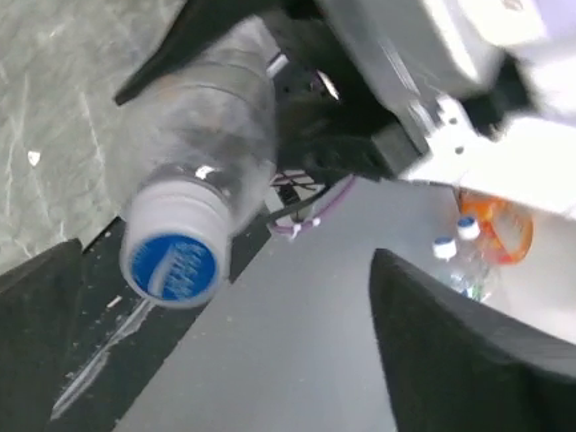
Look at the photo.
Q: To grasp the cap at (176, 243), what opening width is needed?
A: about 2.9 cm
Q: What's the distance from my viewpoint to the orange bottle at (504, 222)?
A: about 80.4 cm
